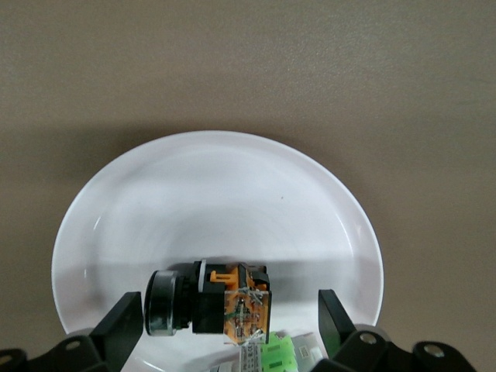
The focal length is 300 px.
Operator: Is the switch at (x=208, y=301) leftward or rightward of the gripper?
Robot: Left.
